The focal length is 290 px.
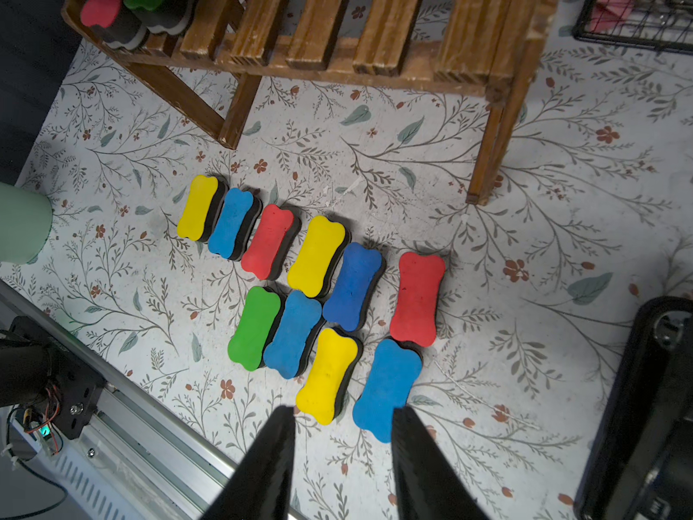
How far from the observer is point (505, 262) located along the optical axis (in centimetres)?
24.9

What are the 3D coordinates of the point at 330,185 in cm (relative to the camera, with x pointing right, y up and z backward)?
(-1.8, 7.5, -31.2)

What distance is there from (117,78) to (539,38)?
0.595 meters

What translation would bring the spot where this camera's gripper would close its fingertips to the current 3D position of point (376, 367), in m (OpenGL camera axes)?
(0.025, -0.035, -0.151)

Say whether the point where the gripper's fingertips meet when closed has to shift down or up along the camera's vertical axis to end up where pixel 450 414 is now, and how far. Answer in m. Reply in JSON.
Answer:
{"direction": "down", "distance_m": 0.069}

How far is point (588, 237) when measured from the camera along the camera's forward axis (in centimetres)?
23.4

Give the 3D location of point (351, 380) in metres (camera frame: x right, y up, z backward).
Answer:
(0.005, -0.103, -0.269)

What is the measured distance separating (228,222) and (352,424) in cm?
22.9

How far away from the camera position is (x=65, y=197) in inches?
17.48

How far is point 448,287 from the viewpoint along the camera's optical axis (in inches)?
10.20

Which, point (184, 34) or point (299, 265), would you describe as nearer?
point (184, 34)

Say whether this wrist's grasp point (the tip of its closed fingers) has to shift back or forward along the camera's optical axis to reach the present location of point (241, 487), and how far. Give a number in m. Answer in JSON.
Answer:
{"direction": "back", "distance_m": 0.033}

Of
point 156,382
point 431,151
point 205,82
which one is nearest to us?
point 431,151

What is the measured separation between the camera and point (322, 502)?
0.259 meters

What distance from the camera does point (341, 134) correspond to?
0.319 metres

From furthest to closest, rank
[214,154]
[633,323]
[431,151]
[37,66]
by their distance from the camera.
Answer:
[37,66]
[214,154]
[431,151]
[633,323]

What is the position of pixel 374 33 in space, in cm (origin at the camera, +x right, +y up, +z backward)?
(1.4, 10.5, -14.4)

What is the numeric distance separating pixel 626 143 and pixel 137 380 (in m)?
0.531

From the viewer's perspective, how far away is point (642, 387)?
20.2cm

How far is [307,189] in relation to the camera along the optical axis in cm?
32.0

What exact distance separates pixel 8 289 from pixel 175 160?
344mm

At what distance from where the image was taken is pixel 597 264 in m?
0.230

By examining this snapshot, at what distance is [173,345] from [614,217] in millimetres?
442

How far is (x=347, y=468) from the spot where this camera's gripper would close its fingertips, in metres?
0.201

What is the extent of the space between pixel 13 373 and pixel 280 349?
324 millimetres

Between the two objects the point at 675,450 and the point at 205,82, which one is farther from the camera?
the point at 205,82
